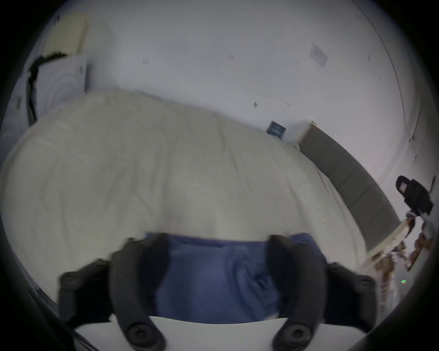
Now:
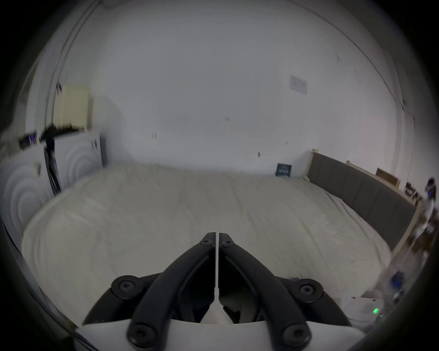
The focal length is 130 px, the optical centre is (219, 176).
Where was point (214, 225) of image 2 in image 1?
[189, 154]
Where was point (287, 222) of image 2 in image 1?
[273, 176]
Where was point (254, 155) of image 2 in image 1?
[250, 104]
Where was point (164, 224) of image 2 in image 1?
[129, 144]
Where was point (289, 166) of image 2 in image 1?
[283, 129]
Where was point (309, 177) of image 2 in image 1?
[300, 146]
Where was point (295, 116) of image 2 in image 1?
[304, 82]
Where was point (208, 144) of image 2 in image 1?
[203, 80]
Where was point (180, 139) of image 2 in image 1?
[174, 69]
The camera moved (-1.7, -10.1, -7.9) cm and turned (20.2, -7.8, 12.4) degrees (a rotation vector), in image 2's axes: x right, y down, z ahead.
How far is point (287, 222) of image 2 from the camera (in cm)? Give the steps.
Match in image 1: (273, 176)
Lens distortion: too large to triangulate
Estimated depth ≈ 52.6 cm
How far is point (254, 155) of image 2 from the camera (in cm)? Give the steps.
Match in image 1: (250, 104)
Lens distortion: too large to triangulate
Estimated depth ≈ 117.8 cm
